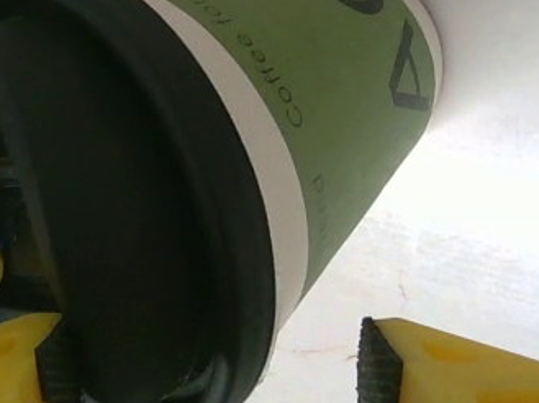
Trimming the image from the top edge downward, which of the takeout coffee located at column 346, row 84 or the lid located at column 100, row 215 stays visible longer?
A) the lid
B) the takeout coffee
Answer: A
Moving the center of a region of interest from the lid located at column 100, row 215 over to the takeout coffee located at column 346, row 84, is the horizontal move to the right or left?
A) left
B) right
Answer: B
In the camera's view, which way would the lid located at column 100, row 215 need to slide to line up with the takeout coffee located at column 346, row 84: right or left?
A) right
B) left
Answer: A
